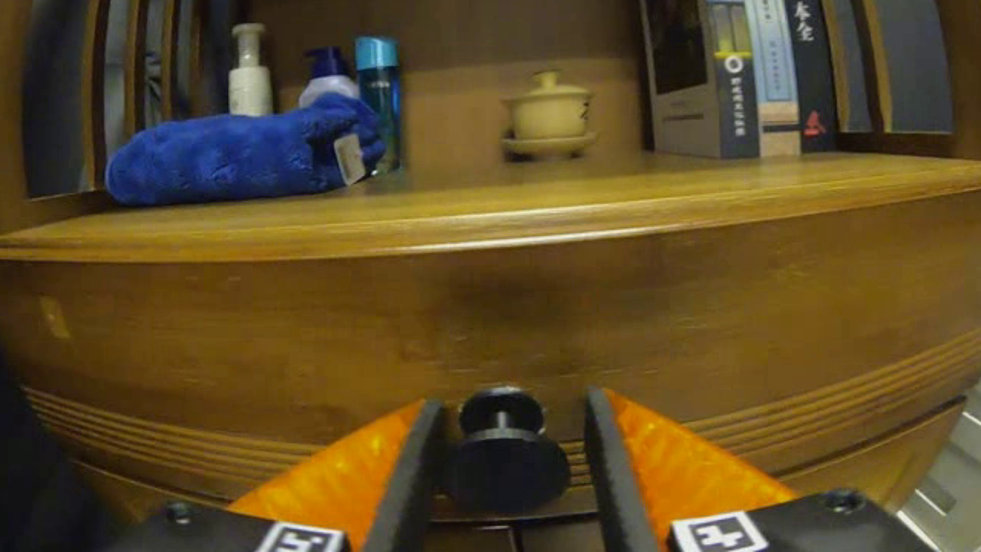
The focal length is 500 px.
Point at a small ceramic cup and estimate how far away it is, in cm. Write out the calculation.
Pixel: (549, 114)
Opposite edges: (506, 105), (587, 105)
Apparent size = 587 - 506 = 81 px
True size ≈ 7.2 cm
Distance = focal length × true size / apparent size = 500 × 7.2 / 81 = 44.4 cm
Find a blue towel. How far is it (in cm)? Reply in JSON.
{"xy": [209, 160], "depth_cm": 26.3}
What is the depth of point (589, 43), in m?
0.515
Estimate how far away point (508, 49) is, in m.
0.513
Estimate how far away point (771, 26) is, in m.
0.307
